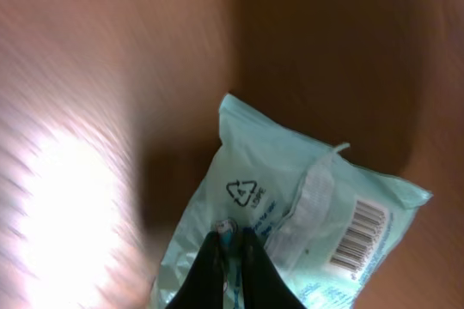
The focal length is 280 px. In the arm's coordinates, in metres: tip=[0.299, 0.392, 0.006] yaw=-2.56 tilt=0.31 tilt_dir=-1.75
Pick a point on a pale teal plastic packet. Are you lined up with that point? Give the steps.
Pale teal plastic packet: at (296, 206)
Spot straight below the gripper: (224, 255)
Error right in the image ~ 0.028 m
Error up in the image ~ 0.014 m
Image right, in the arm's axes = (cos(yaw), sin(yaw)) = (cos(-2.56), sin(-2.56)) = (-0.836, -0.549)
Image up, in the arm's axes = (-sin(yaw), cos(yaw)) = (0.549, -0.836)
Move = error right * image right + error up * image up = 0.028 * (-0.836, -0.549) + 0.014 * (0.549, -0.836) = (-0.016, -0.027) m
Goal = tip + move = (0.299, 0.392) + (-0.016, -0.027) = (0.283, 0.365) m
Distance to move = sqrt((-0.016)**2 + (-0.027)**2) = 0.031 m
Lined up (within 0.02 m)? 0.031 >= 0.02, so no
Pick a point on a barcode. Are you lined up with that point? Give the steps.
Barcode: at (361, 236)
Spot straight below the gripper: (224, 255)
Error right in the image ~ 0.055 m
Error up in the image ~ 0.001 m
Image right, in the arm's axes = (cos(yaw), sin(yaw)) = (cos(-2.56), sin(-2.56)) = (-0.836, -0.549)
Image up, in the arm's axes = (-sin(yaw), cos(yaw)) = (0.549, -0.836)
Move = error right * image right + error up * image up = 0.055 * (-0.836, -0.549) + 0.001 * (0.549, -0.836) = (-0.045, -0.031) m
Goal = tip + move = (0.299, 0.392) + (-0.045, -0.031) = (0.254, 0.361) m
Distance to move = sqrt((-0.045)**2 + (-0.031)**2) = 0.055 m
Lined up (within 0.02 m)? 0.055 >= 0.02, so no
